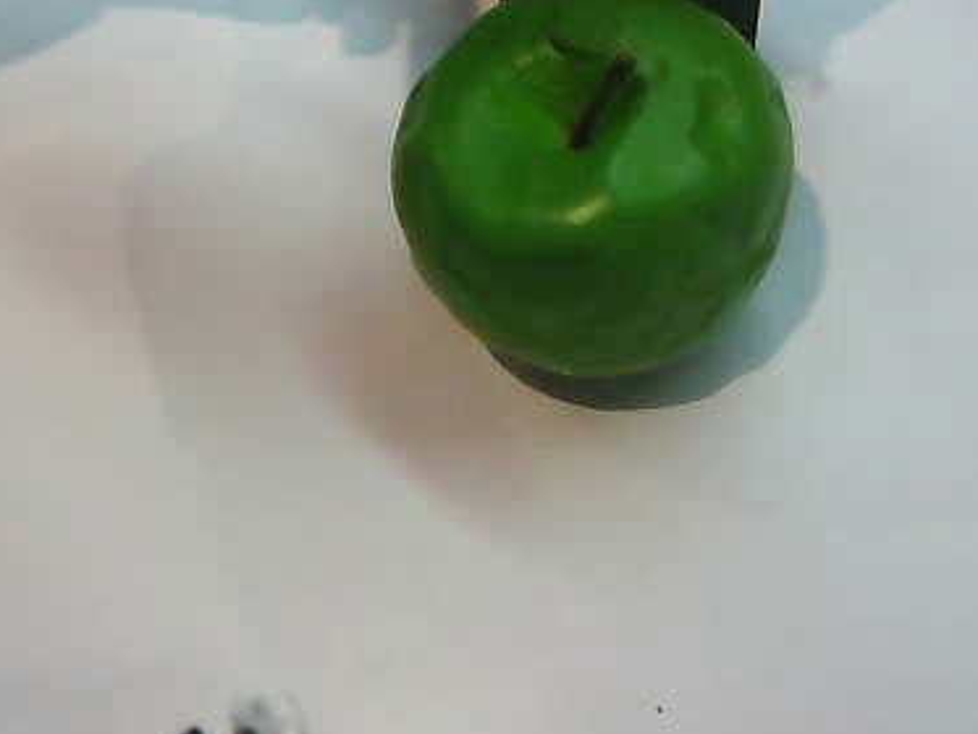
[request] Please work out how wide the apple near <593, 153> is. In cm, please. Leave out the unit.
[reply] 7.6
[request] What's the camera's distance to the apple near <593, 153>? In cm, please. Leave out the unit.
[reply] 22.1
